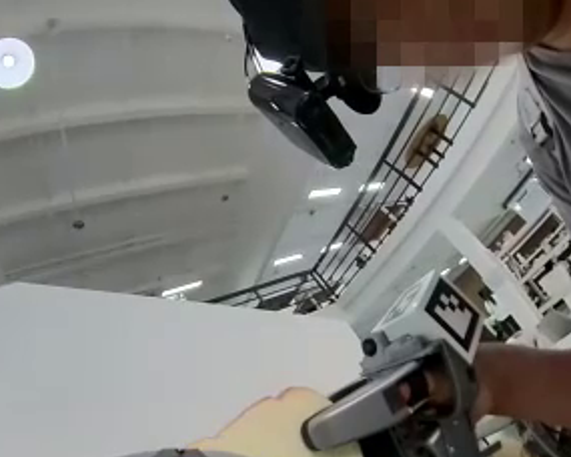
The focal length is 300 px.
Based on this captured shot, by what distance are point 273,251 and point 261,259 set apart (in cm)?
56.6

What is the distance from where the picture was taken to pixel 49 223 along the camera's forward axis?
4.448m

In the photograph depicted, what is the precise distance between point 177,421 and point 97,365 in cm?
84.5

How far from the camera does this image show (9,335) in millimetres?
1762

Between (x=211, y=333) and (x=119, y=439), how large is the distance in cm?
130.4

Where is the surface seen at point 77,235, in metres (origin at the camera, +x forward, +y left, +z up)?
(4.995, 3.963, 0.033)

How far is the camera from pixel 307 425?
19.6 cm

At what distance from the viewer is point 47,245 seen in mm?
4625

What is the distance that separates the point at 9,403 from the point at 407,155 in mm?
6120

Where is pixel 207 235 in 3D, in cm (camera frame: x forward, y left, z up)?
(744.6, 189.2, -13.7)

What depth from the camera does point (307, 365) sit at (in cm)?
292.4

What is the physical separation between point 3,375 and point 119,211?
4.314m

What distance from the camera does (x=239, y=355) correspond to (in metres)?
2.672

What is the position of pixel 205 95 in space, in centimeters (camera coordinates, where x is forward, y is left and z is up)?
(531.3, 127.5, 241.8)

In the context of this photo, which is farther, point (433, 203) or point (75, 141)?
point (433, 203)

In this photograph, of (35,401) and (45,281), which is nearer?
(35,401)

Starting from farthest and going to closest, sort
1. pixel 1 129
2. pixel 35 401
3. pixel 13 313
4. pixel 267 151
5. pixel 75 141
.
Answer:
pixel 267 151 → pixel 75 141 → pixel 1 129 → pixel 13 313 → pixel 35 401

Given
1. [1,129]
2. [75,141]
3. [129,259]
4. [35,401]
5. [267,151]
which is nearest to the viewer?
[35,401]

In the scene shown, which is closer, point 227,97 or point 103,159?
point 103,159

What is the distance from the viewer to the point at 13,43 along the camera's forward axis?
6.599 feet

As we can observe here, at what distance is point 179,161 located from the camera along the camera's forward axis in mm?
5721

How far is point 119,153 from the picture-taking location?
478.9cm

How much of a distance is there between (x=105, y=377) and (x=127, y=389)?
0.723 feet
